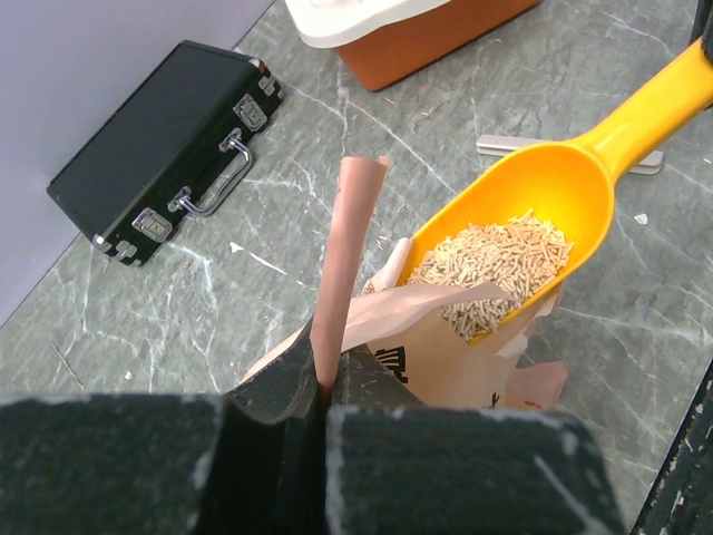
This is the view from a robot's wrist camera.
* **greater camera distance (the point at (x=107, y=291), the point at (x=641, y=205)):** point at (x=107, y=291)
* **the point at (x=634, y=397)/the point at (x=247, y=382) farther from lens:** point at (x=634, y=397)
* **the point at (x=304, y=135) camera depth (cm):** 53
* **spatial distance the point at (x=107, y=291) to the point at (x=276, y=138) (cm):** 29
* **depth to the point at (x=593, y=195) (cm):** 18
* **viewer distance to the point at (x=276, y=138) (cm):** 55
* **the point at (x=247, y=382) / the point at (x=593, y=195) distance (cm):** 17
